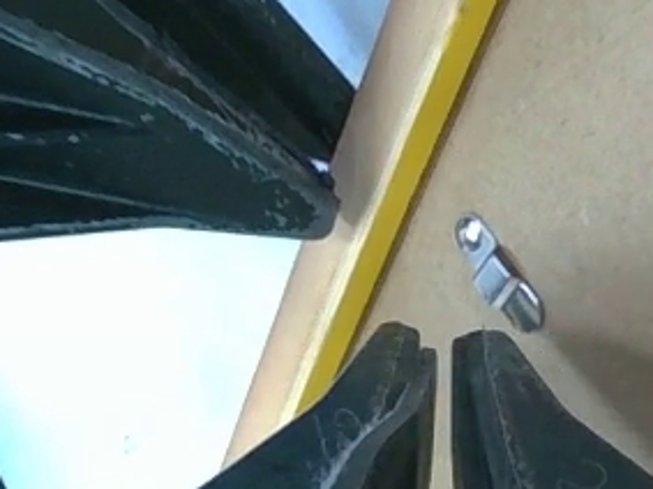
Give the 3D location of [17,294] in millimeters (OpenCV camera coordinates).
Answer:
(-113, 18, 391)

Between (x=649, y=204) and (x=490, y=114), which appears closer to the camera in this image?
(x=649, y=204)

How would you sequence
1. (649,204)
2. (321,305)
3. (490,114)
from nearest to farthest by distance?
(649,204)
(490,114)
(321,305)

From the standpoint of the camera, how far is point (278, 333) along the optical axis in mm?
214

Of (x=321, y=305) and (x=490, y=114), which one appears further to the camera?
(x=321, y=305)

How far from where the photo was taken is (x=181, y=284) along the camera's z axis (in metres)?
0.28

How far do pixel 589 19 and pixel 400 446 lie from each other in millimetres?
72

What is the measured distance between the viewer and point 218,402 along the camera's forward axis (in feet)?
0.90

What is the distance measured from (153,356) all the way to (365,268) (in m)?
0.13

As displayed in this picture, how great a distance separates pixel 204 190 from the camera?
16.8cm

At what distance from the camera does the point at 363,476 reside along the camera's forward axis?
8.8cm

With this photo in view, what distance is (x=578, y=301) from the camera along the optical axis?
5.94 inches

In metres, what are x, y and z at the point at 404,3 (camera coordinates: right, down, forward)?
(0.013, -0.039, 0.161)

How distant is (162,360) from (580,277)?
17.4 cm

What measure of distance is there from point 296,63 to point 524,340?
60 mm

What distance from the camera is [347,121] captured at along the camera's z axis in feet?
0.59

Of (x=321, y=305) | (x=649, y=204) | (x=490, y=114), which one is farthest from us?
(x=321, y=305)

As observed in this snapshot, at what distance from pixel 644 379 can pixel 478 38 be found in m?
0.06

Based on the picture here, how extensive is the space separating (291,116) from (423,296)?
40 millimetres

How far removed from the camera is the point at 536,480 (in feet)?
0.28

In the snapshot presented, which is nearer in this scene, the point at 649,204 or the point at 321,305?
the point at 649,204

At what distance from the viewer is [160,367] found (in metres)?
0.30

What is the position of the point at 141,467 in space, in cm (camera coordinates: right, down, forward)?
(-5.6, 6.9, 32.4)
